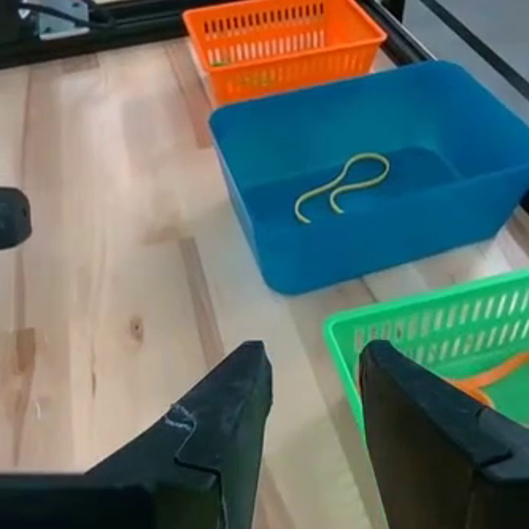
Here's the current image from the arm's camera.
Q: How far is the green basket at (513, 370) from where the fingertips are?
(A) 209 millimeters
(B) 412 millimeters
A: (A)
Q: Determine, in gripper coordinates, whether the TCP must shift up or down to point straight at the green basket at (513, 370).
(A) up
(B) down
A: (B)
